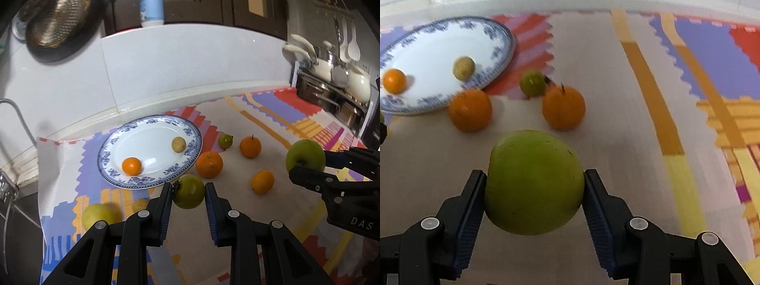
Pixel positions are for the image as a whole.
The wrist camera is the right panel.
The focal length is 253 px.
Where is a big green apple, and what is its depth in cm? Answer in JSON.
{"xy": [534, 182], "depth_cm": 9.1}
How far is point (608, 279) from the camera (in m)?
0.134
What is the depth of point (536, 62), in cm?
30.7
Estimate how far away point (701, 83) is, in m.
0.264
